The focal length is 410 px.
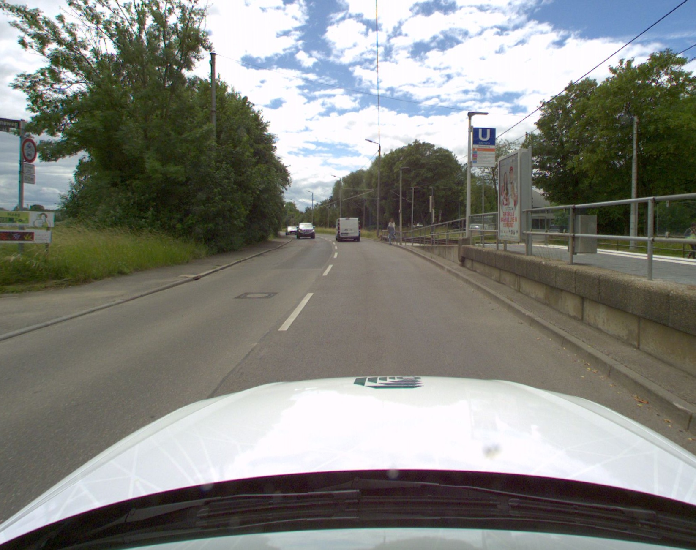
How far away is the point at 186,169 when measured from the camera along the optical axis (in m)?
18.3

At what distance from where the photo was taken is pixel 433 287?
31.0 feet

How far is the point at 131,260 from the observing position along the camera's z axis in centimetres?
1254

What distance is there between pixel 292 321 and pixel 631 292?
466 cm

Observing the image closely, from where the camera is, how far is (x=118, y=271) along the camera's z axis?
11921 mm

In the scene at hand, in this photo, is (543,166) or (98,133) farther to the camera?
(543,166)

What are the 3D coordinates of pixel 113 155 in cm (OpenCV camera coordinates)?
(-1138, -580, 2043)

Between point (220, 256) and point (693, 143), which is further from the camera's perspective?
point (693, 143)

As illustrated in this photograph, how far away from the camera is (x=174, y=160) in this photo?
772 inches

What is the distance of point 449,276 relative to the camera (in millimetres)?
11213

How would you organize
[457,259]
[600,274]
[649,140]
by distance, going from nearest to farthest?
1. [600,274]
2. [457,259]
3. [649,140]

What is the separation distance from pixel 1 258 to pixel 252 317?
21.6 feet

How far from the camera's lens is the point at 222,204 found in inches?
733

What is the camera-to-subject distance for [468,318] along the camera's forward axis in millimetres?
6502

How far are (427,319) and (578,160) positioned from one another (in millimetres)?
31895

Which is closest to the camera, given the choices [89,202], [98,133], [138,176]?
[98,133]

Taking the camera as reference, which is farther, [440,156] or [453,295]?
[440,156]

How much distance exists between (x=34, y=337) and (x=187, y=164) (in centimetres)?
1283

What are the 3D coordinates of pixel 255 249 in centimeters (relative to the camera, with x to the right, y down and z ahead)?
(-511, -146, 2337)

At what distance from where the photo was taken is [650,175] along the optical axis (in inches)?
964

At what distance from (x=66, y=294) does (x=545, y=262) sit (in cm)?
974

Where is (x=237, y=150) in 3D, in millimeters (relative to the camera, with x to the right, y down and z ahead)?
(-5455, -6128, 20259)

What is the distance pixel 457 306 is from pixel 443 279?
11.1 feet
